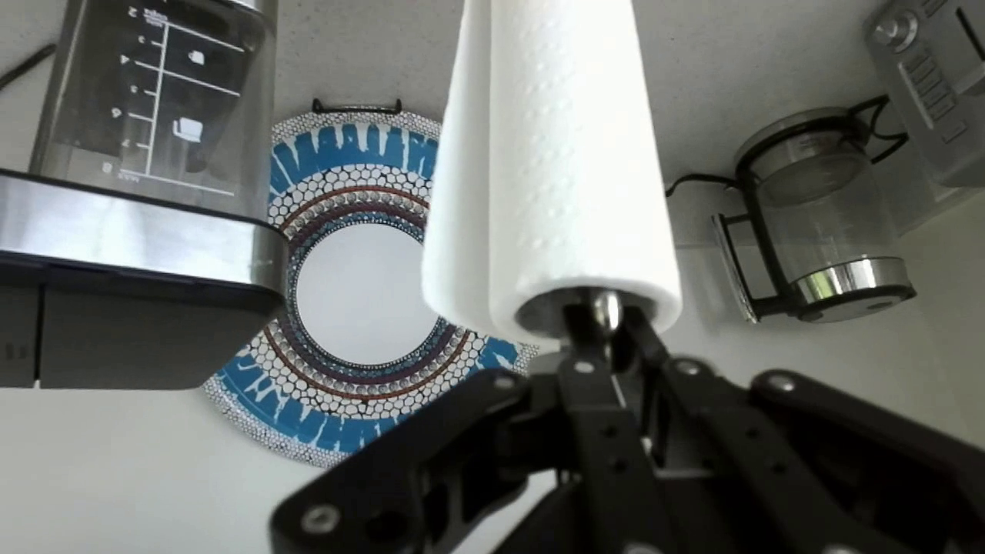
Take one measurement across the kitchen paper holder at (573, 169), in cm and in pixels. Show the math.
Actual size ~ 7.5 cm
Opposite edges: (433, 175), (660, 175)
Apparent size = 660 - 433 = 227 px
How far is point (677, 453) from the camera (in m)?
0.112
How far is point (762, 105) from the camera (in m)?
0.710
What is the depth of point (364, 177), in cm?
65.1
